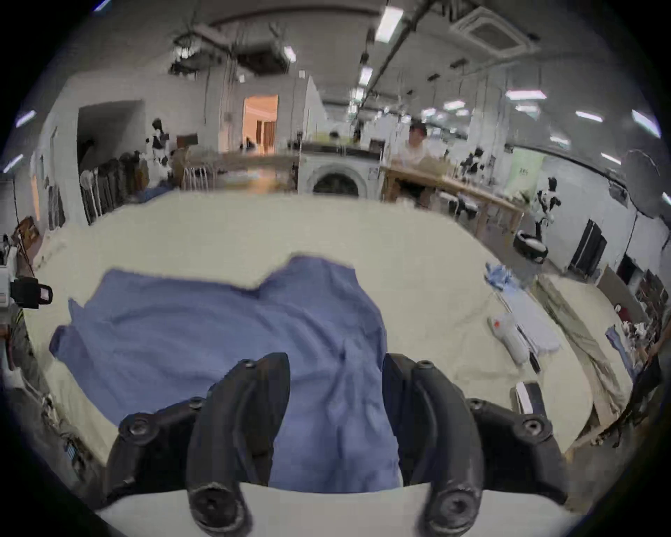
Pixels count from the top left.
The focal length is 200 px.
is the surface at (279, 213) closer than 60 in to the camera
Yes.

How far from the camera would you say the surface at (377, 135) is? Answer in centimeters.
That's 643.1 cm.

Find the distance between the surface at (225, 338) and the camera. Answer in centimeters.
Close to 25.3 cm.

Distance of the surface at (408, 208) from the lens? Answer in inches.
39.4 in, roughly.

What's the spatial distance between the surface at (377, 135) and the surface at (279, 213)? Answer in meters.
About 7.782 m, straight-line.

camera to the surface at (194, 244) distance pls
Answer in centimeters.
Somewhere near 45.2 cm.

